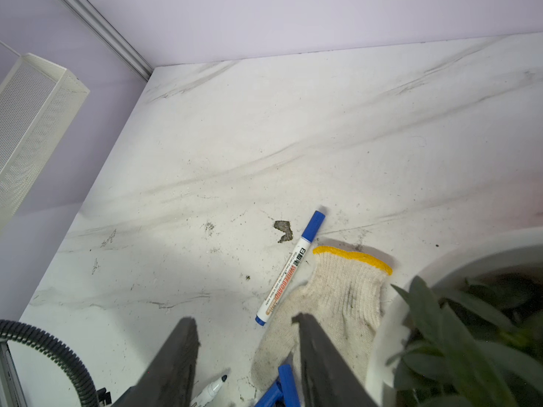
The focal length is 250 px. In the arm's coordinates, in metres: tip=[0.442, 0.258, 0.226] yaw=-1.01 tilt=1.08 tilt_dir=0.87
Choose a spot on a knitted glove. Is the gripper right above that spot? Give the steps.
Knitted glove: pixel (340, 295)
Going straight down, the gripper lands at: (339, 335)
Error right in the picture ≈ 0.008 m
Error up in the picture ≈ 0.033 m
Picture right, in the arm's axes = (cos(yaw), sin(yaw)) = (cos(-1.01), sin(-1.01)) = (0.532, -0.847)
Picture up, in the arm's axes = (-sin(yaw), cos(yaw)) = (0.847, 0.532)
Move = error right × picture right + error up × picture up = 0.008 × (0.532, -0.847) + 0.033 × (0.847, 0.532) = (0.032, 0.011) m
Target = tip + move = (0.442, 0.258) + (0.032, 0.011) = (0.474, 0.269) m
Length of the move = √(0.032² + 0.011²) = 0.034 m
Lined up (within 0.02 m)? 0.034 ≥ 0.02, so no
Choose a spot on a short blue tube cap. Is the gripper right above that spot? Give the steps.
Short blue tube cap: pixel (291, 398)
Going straight down, the gripper lands at: (339, 335)
Error right in the picture ≈ -0.053 m
Error up in the picture ≈ -0.048 m
Picture right, in the arm's axes = (cos(yaw), sin(yaw)) = (cos(-1.01), sin(-1.01)) = (0.532, -0.847)
Picture up, in the arm's axes = (-sin(yaw), cos(yaw)) = (0.847, 0.532)
Move = error right × picture right + error up × picture up = -0.053 × (0.532, -0.847) + (-0.048) × (0.847, 0.532) = (-0.069, 0.019) m
Target = tip + move = (0.442, 0.258) + (-0.069, 0.019) = (0.373, 0.277) m
Length of the move = √((-0.069)² + 0.019²) = 0.072 m
Lined up (within 0.02 m)? 0.072 ≥ 0.02, so no
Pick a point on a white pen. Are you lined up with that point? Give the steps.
White pen: pixel (207, 395)
Going straight down, the gripper lands at: (339, 335)
Error right in the picture ≈ -0.162 m
Error up in the picture ≈ -0.054 m
Picture right, in the arm's axes = (cos(yaw), sin(yaw)) = (cos(-1.01), sin(-1.01)) = (0.532, -0.847)
Picture up, in the arm's axes = (-sin(yaw), cos(yaw)) = (0.847, 0.532)
Move = error right × picture right + error up × picture up = -0.162 × (0.532, -0.847) + (-0.054) × (0.847, 0.532) = (-0.132, 0.108) m
Target = tip + move = (0.442, 0.258) + (-0.132, 0.108) = (0.310, 0.366) m
Length of the move = √((-0.132)² + 0.108²) = 0.171 m
Lined up (within 0.02 m)? 0.171 ≥ 0.02, so no
